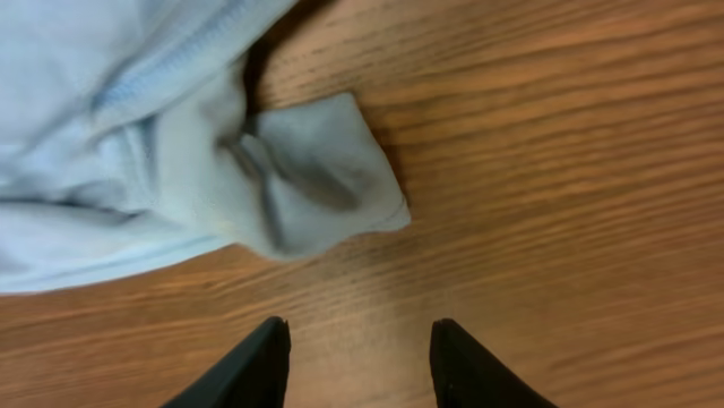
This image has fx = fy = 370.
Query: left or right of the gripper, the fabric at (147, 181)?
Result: left
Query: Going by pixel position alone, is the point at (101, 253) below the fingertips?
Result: no
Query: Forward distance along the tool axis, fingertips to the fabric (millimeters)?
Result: 74
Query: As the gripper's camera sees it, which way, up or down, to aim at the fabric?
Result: up
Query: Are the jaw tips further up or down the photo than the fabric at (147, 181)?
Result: down
